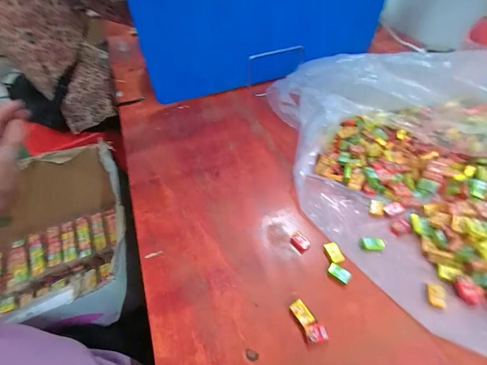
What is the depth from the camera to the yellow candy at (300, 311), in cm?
30.7
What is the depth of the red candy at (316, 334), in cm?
29.3
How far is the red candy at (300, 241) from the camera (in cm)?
36.9
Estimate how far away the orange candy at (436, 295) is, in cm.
31.6
